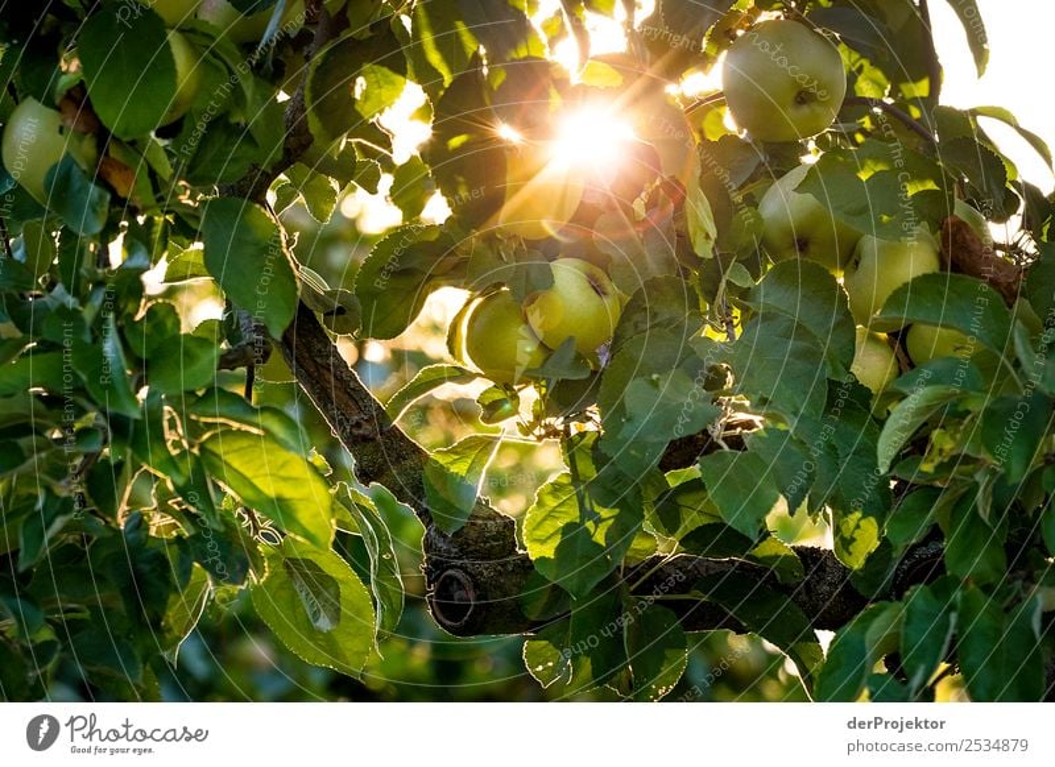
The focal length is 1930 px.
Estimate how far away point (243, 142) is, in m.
0.993
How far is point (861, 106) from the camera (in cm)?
117.2
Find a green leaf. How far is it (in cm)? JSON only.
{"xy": [379, 558], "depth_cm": 117.9}
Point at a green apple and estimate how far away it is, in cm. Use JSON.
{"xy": [783, 81], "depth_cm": 108.1}
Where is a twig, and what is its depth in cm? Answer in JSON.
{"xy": [893, 113], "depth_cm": 114.5}
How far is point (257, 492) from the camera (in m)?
0.914
